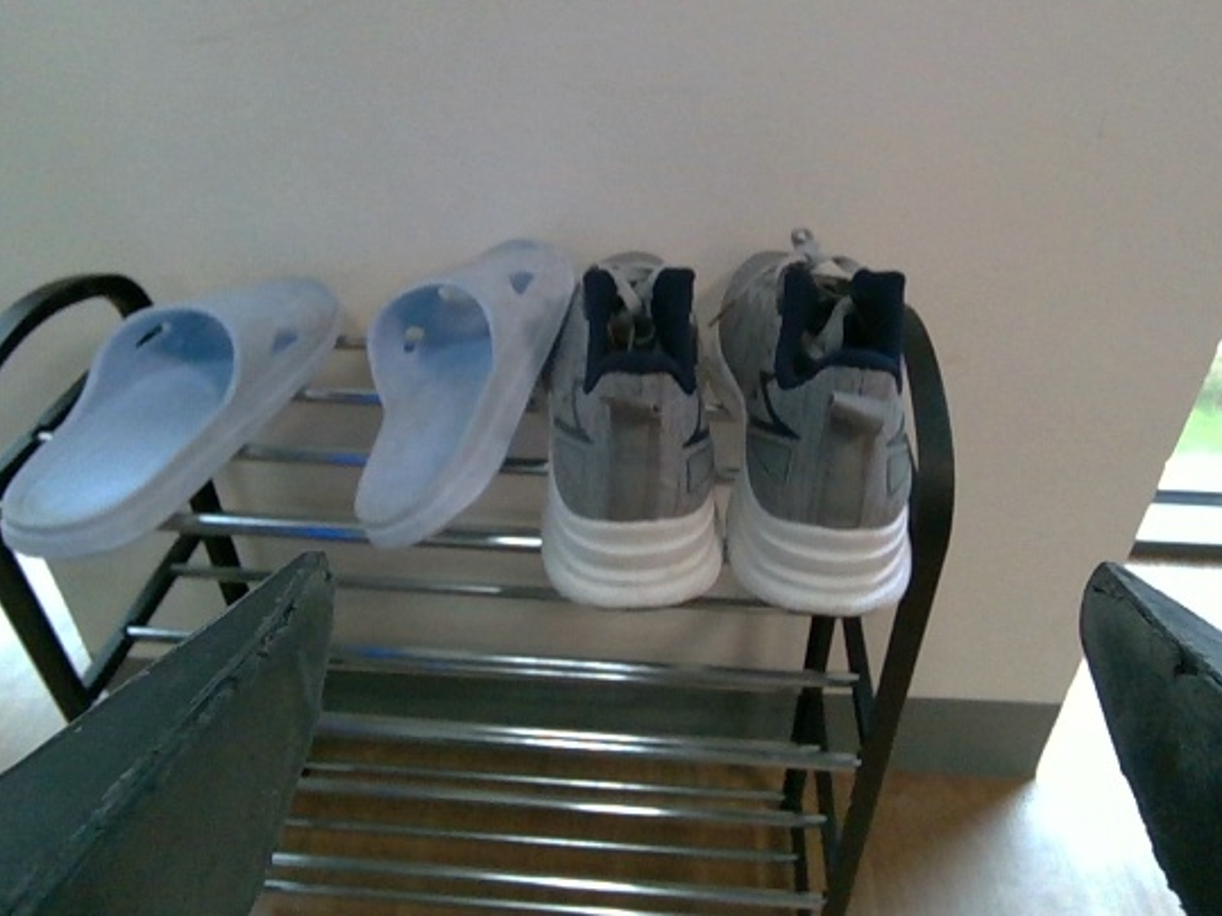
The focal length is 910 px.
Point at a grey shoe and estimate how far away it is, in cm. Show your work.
Pixel: (631, 540)
Endpoints: (552, 430), (708, 430)
Size in the image = 708 - 552 = 156 px
Actual size ~ 6.8 cm
Distance from the camera = focal length * actual size / size in the image = 910 * 6.8 / 156 = 39.7 cm
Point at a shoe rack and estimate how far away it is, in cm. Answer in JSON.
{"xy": [481, 778], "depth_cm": 80.3}
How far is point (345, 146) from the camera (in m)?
0.518
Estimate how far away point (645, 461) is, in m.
0.374
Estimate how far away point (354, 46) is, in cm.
48.7
